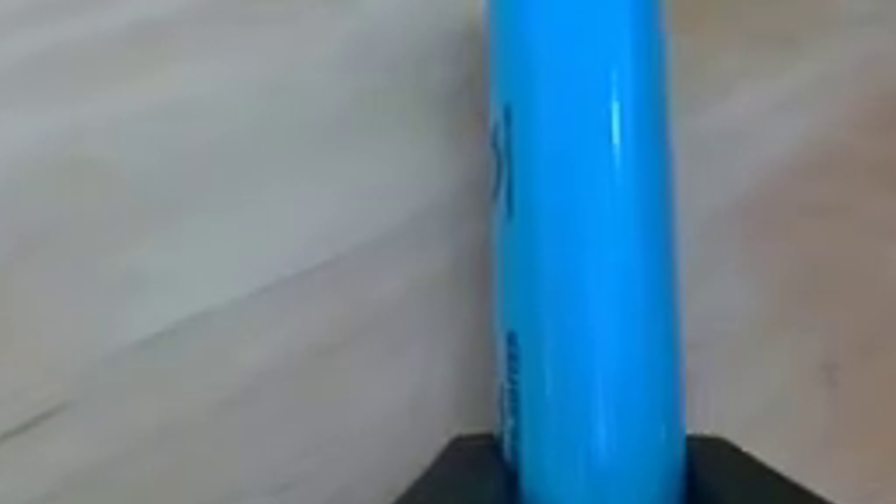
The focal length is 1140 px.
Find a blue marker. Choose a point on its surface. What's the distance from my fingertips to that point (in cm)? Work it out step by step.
Where the fingertips would meet: pixel (577, 478), depth ≈ 11.0 cm
Blue marker: pixel (575, 271), depth ≈ 9.4 cm
Ahead = object depth - fingertip depth = 9.4 - 11.0 = -1.6 cm
Right of the fingertips ≈ -0.1 cm
Down from the fingertips ≈ -2.0 cm
Straight-line distance = √(ahead² + right² + down²) = √((-1.6)² + (-0.1)² + (-2.0)²) = 2.6 cm
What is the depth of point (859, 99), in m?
0.12
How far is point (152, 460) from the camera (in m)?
0.10
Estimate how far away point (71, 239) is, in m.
0.10
